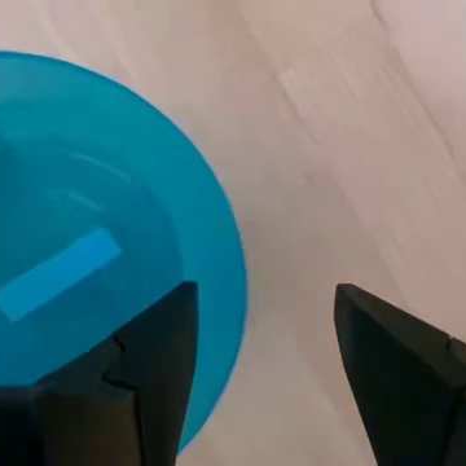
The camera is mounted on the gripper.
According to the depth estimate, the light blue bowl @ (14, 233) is 143 mm from the camera.
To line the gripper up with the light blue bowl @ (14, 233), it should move 85 mm to the left and 5 mm up.
